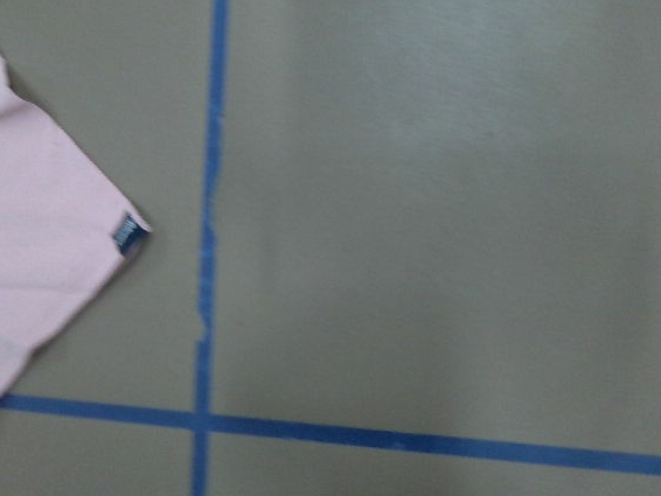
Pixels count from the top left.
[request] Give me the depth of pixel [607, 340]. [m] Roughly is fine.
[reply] 0.28
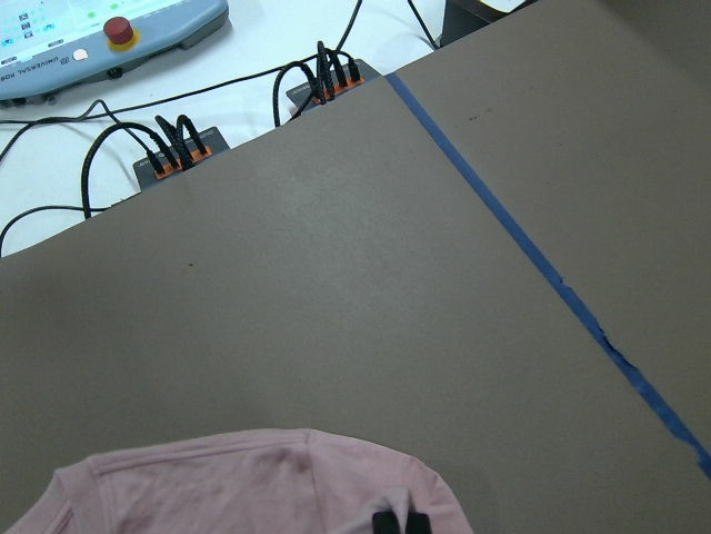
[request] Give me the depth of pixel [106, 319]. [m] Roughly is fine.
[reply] 0.36
